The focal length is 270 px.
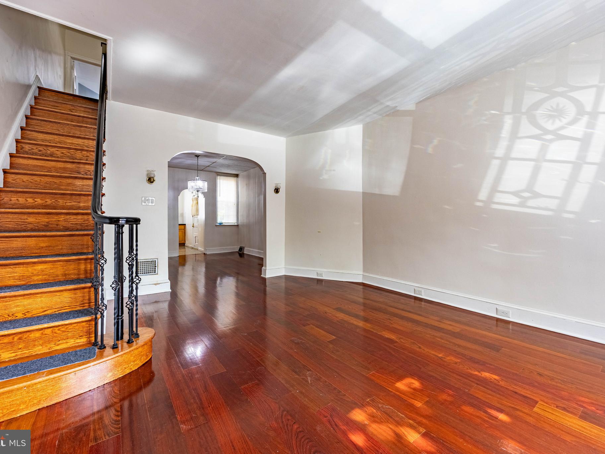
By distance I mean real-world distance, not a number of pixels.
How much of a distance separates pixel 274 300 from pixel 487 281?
8.50ft

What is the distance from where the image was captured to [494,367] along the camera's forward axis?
6.94 ft

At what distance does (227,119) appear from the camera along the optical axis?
4.36 meters

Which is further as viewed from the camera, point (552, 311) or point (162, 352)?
point (552, 311)

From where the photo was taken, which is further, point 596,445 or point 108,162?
point 108,162

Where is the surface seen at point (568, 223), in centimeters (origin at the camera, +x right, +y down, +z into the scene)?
(255, -3, 269)

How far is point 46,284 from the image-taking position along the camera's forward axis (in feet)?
6.67

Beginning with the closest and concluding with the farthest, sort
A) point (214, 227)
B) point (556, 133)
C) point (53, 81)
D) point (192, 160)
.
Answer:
point (556, 133), point (53, 81), point (192, 160), point (214, 227)

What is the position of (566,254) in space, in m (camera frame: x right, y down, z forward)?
(2.55, 0.26, 2.71)

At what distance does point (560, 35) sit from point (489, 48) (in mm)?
573

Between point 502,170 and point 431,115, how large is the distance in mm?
1187

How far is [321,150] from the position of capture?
500 centimetres

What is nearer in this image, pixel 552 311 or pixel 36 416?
pixel 36 416

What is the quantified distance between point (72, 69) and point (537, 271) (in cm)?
899

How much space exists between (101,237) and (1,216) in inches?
45.9

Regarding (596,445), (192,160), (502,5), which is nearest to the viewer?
(596,445)

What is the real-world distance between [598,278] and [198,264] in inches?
251

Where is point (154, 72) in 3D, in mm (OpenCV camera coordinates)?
(-1611, -1674, 2931)

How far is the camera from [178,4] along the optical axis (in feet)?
6.68

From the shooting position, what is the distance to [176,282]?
15.1ft

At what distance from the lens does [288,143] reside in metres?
5.34

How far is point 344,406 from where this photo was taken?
1.63 meters

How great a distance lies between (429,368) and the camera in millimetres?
2068
